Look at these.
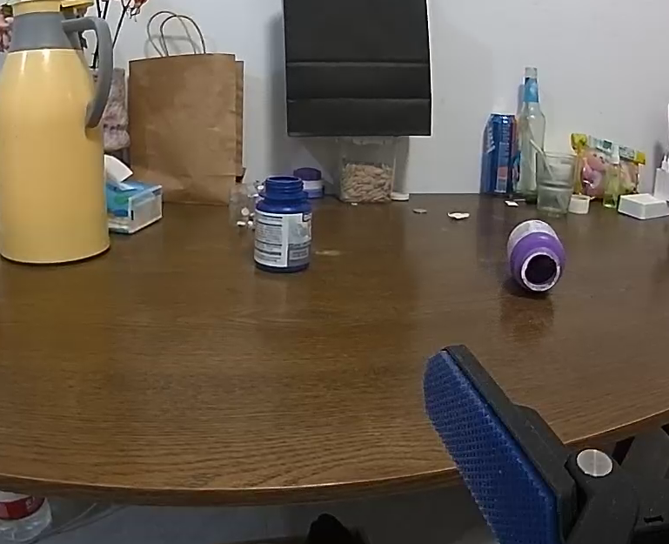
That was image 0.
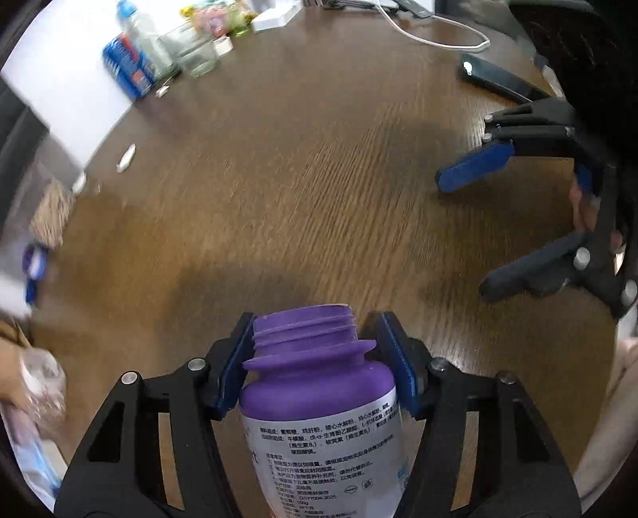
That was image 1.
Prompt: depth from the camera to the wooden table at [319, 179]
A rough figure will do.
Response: Approx. 17 centimeters

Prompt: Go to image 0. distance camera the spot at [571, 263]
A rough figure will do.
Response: Approx. 66 centimeters

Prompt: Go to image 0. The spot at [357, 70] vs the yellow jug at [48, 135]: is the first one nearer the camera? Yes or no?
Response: No

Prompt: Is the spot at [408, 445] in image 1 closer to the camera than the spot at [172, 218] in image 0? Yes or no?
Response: Yes

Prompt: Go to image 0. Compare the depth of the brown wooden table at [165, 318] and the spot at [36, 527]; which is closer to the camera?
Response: The brown wooden table at [165, 318]

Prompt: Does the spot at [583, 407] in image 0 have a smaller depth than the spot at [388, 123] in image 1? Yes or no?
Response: No

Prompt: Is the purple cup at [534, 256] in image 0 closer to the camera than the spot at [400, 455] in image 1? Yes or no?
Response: No

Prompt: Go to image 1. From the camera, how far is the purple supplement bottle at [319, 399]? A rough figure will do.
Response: Approx. 6 centimeters

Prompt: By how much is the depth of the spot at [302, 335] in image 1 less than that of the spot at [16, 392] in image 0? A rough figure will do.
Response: 23 centimeters

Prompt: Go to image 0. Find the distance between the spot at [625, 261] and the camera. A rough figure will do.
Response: Approx. 67 centimeters

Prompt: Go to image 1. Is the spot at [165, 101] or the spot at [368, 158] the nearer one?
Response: The spot at [368, 158]

